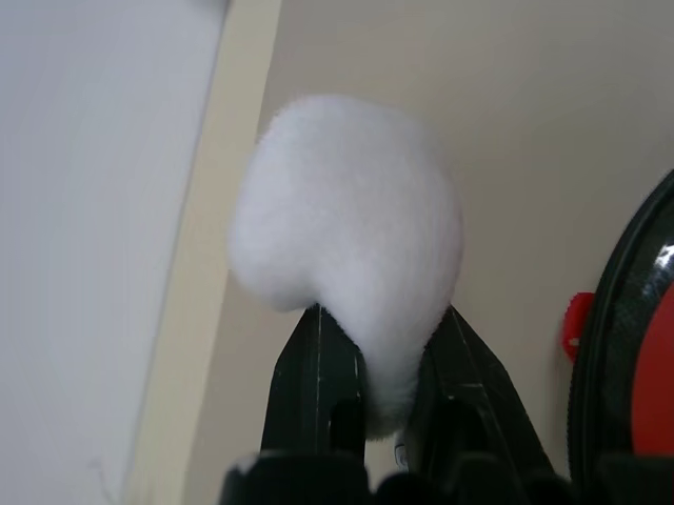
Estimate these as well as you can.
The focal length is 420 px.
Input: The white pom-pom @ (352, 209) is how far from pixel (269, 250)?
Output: Best guess: 1.7 centimetres.
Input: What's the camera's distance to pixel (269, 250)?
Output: Its depth is about 7.2 centimetres.
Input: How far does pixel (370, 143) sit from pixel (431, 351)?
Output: They're about 3.6 centimetres apart.
